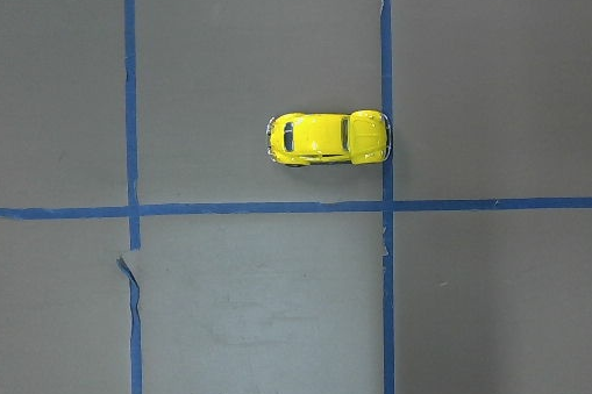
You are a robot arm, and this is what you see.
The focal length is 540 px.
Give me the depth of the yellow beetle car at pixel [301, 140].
Approximately 46.7 centimeters.
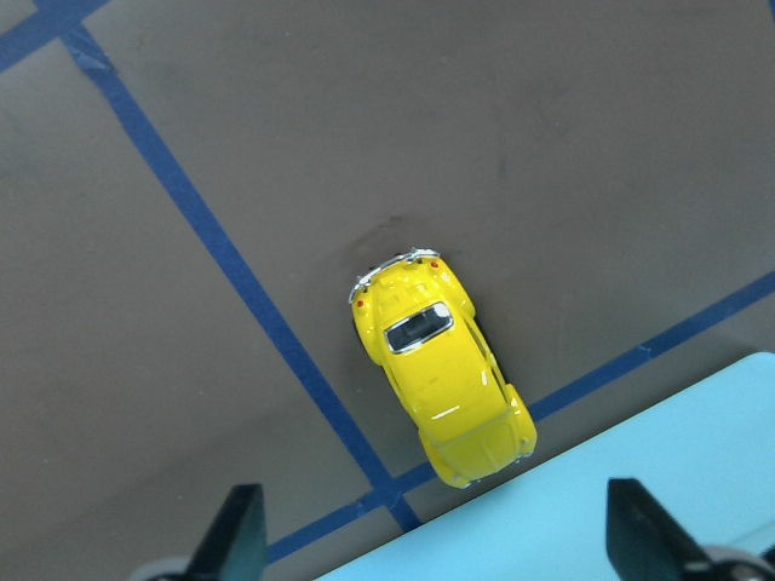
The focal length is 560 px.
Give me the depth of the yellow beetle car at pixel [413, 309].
Approximately 21.0 centimeters.
